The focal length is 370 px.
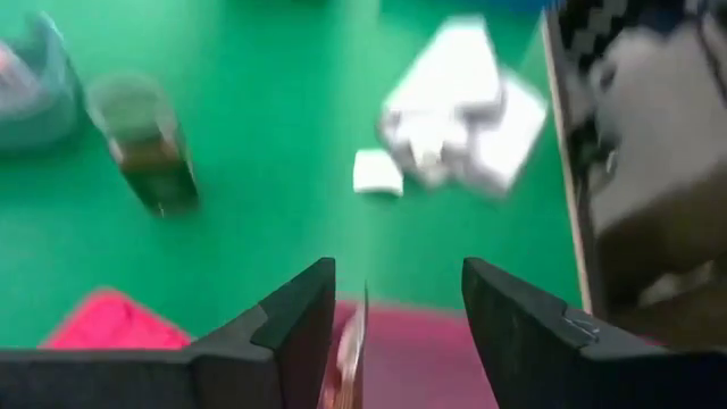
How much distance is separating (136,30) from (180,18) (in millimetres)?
47

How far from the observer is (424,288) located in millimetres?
321

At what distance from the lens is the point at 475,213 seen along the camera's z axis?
14.42 inches

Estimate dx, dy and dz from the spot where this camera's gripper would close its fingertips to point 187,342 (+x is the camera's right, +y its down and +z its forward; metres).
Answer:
(-0.106, 0.053, 0.087)

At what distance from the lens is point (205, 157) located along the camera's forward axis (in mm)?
339

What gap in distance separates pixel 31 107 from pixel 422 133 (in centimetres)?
31.9

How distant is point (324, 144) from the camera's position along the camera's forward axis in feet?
1.213

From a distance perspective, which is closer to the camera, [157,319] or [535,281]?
[157,319]

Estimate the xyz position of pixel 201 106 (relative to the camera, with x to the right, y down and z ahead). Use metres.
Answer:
(-0.164, -0.101, 0.364)

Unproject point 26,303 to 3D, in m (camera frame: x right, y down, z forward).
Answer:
(-0.242, 0.068, 0.259)

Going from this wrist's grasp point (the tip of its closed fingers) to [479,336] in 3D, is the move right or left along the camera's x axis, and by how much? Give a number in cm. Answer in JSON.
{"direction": "right", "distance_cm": 1.9}

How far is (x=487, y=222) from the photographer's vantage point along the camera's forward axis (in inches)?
14.33

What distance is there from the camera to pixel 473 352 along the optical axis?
0.929ft

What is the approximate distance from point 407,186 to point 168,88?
0.848 feet

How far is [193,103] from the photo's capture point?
36.4 centimetres

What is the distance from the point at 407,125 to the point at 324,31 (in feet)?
0.572

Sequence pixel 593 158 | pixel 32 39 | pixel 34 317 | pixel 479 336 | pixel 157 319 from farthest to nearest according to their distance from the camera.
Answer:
pixel 593 158
pixel 32 39
pixel 34 317
pixel 157 319
pixel 479 336

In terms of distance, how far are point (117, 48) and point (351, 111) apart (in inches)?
9.85

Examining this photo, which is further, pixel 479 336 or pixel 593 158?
pixel 593 158

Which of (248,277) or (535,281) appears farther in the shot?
(535,281)

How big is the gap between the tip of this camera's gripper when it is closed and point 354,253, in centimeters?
21.6

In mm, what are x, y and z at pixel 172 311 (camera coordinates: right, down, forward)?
(-146, 78, 275)

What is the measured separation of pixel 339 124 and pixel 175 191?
17.4cm

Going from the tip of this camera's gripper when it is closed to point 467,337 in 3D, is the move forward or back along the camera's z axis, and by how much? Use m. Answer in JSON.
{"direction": "forward", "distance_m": 0.168}

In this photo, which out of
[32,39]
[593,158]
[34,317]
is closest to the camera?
[34,317]

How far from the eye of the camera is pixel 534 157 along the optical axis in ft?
1.360

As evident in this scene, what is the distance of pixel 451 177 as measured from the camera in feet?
1.235
